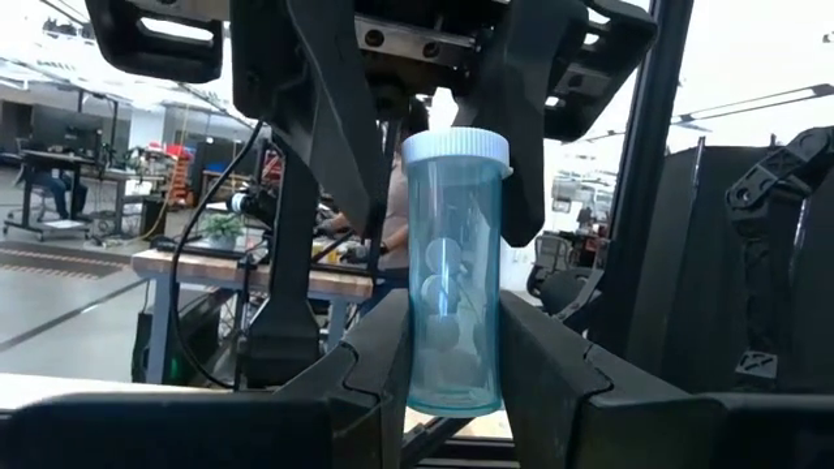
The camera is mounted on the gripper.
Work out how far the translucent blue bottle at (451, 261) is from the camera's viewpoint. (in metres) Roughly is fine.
approx. 0.10 metres
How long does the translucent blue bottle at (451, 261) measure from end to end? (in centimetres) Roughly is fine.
approx. 7 centimetres
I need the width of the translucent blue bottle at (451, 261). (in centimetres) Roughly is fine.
approx. 2 centimetres
